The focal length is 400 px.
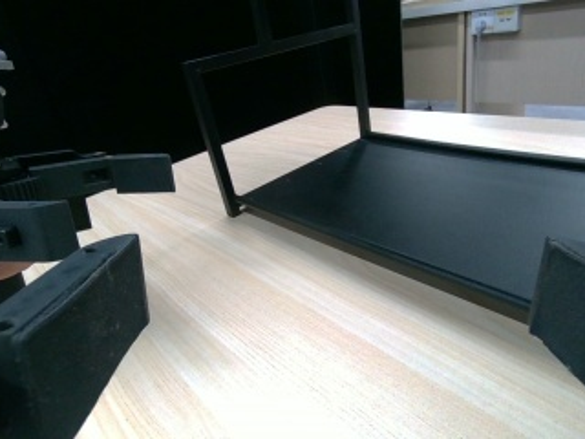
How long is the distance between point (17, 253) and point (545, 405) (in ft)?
0.751

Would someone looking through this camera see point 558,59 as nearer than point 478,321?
No

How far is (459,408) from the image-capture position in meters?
0.179

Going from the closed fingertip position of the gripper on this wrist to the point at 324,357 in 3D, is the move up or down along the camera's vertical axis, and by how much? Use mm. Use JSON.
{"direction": "down", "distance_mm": 70}

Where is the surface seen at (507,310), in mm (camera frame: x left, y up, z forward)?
(-124, -52, 225)

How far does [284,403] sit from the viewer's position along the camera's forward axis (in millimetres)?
200

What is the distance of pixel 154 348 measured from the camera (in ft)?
0.829

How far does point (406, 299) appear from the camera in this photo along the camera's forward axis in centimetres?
25.1

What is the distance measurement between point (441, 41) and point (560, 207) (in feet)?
4.933

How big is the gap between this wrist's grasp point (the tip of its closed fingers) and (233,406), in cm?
13.4

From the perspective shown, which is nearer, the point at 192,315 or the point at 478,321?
the point at 478,321

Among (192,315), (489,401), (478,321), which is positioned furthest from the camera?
(192,315)

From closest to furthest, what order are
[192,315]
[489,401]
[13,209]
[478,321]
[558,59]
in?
[13,209] → [489,401] → [478,321] → [192,315] → [558,59]

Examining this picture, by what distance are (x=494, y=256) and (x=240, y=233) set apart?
0.214 m

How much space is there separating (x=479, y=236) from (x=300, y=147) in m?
0.329

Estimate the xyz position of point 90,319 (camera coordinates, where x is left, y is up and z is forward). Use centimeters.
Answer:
(3.7, -1.8, 7.2)

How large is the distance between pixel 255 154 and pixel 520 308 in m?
0.425

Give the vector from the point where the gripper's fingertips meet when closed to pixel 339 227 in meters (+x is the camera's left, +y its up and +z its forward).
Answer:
(-0.027, 0.000, 0.210)

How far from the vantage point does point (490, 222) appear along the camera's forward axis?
0.295m

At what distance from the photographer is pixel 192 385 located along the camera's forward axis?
8.70 inches

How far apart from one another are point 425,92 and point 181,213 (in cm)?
157.5

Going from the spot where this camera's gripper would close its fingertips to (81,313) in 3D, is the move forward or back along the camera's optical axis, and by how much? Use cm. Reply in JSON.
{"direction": "back", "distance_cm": 4.3}

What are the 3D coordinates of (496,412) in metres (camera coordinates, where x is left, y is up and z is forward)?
(-0.091, -0.086, 0.174)

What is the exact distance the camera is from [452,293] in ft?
0.817

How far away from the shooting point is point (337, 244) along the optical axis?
0.320 meters

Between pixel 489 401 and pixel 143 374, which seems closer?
pixel 489 401

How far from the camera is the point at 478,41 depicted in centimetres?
148.8
